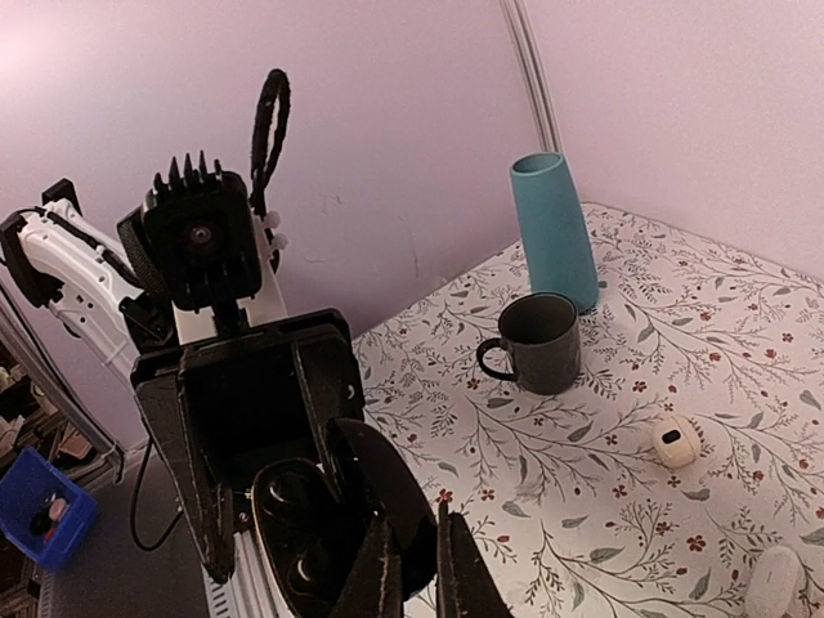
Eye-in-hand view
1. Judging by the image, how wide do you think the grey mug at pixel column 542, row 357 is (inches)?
around 3.9 inches
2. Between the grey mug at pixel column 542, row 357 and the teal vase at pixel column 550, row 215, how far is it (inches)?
around 6.8 inches
